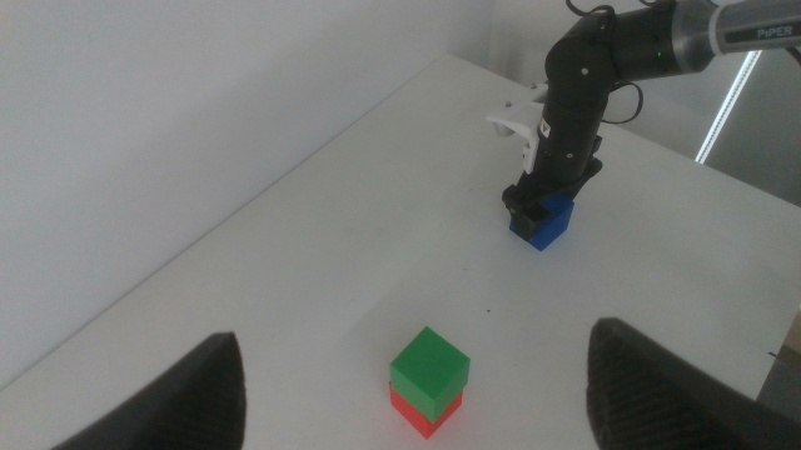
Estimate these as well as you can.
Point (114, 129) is 20.9 centimetres above the table.
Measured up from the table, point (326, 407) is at 0.0 centimetres.
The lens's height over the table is 55.3 centimetres.
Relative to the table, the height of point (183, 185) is 10.5 centimetres.
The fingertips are 44.4 centimetres off the table.
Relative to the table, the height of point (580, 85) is 25.3 centimetres.
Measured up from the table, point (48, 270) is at 11.2 centimetres.
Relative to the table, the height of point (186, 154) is 13.9 centimetres.
